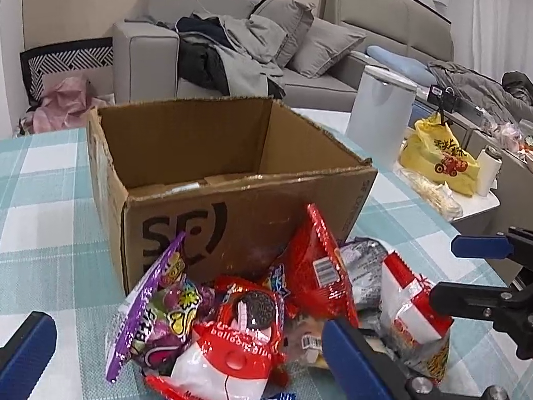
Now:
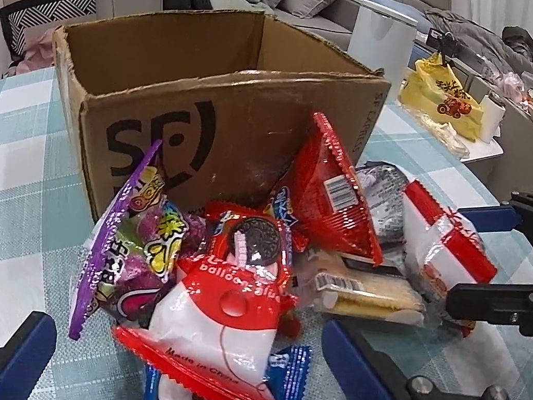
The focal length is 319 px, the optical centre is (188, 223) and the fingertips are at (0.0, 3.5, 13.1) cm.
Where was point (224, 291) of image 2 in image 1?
[228, 350]
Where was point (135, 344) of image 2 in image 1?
[161, 387]
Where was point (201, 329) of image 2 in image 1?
[211, 378]
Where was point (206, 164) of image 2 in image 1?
[217, 248]
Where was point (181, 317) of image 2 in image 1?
[196, 368]
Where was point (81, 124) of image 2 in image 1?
[123, 218]
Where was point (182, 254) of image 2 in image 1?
[196, 320]
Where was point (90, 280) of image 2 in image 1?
[126, 338]
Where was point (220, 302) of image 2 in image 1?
[225, 358]
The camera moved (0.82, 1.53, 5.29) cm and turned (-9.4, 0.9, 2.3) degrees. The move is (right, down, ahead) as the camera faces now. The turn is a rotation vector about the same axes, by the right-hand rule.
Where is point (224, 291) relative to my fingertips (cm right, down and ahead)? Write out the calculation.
Match in image 1: (228, 350)
Lens distortion: small
With the camera's turn undone = (228, 350) rotated by (9.4, -0.9, -2.3) degrees = (225, 291)
Parallax in x = 225 - 224 = 1 px, too small to triangulate
Depth: about 15.7 cm
Right of the camera = (x - centre x) * depth / focal length = (224 - 188) * 15.7 / 319 = 1.8 cm
Down from the camera = (y - centre y) * depth / focal length = (291 - 223) * 15.7 / 319 = 3.3 cm
Offset = (right, down, depth) - fingertips = (1.8, 3.3, 15.7) - (0.0, 3.5, 13.1) = (1.8, -0.2, 2.6) cm
If I closed now, would that point be between the fingertips? no
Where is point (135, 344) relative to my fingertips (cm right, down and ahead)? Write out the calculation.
Match in image 1: (161, 387)
Lens distortion: large, but it mostly cancels out here
With the camera's turn undone = (161, 387) rotated by (9.4, -0.9, -2.3) degrees = (163, 327)
Parallax in x = 163 - 135 = 28 px
Pixels from centre = 163 - 188 = -25 px
Depth = (focal length * move right - pixels from centre * move ahead) / parallax = (319 * 0.82 - (-25) * 5.29) / 28 = (261.58 - (-132.25)) / 28 = 393.83 / 28 = 14.1 cm
Right of the camera: about -2.5 cm
Down from the camera: about 5.7 cm
Offset = (right, down, depth) - fingertips = (-2.5, 5.7, 14.1) - (0.0, 3.5, 13.1) = (-2.5, 2.2, 1.0) cm
If I closed now, would that point be between the fingertips? no
